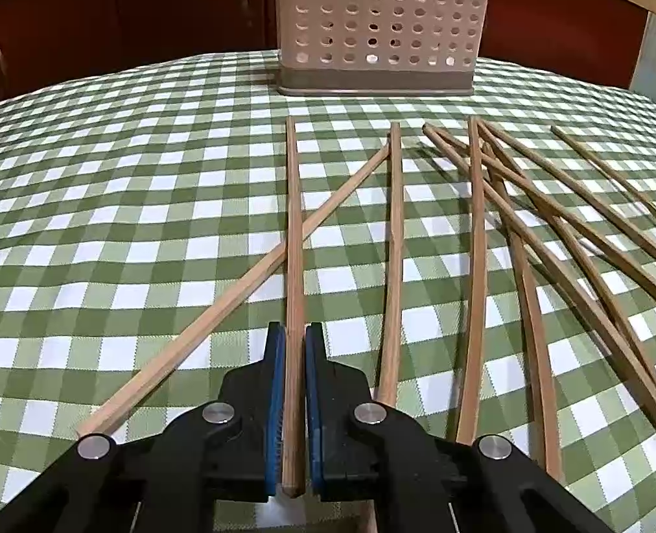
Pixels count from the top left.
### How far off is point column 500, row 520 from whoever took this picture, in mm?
52 mm.

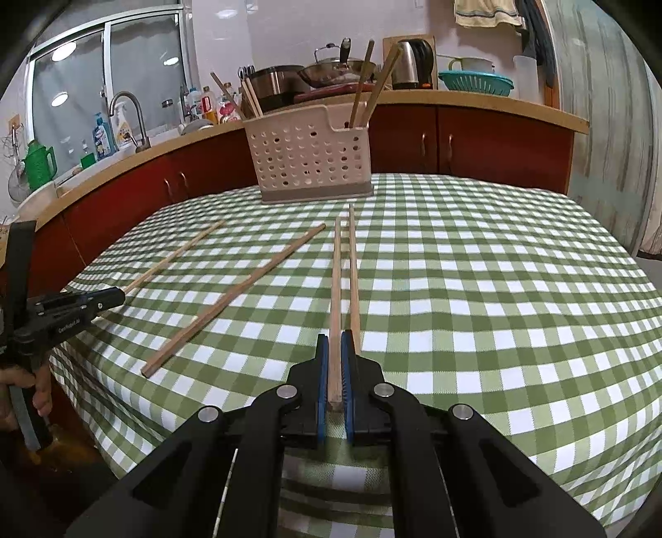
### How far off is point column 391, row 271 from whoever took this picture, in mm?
210 mm.

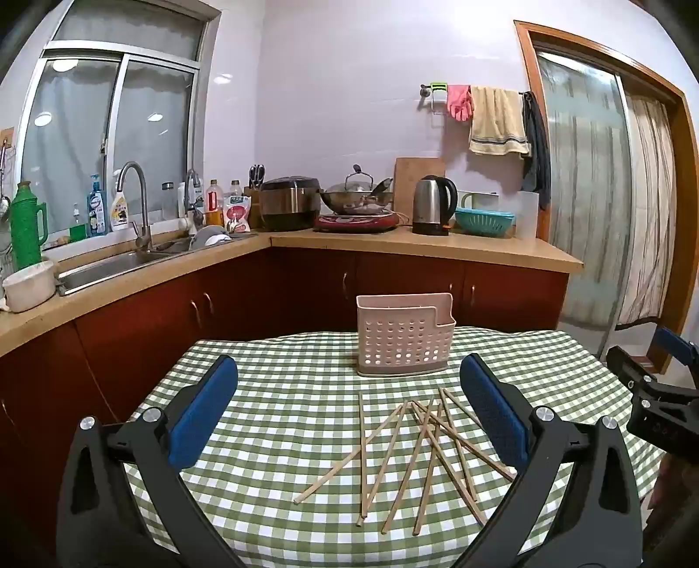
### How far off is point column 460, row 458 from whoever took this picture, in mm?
288 mm.

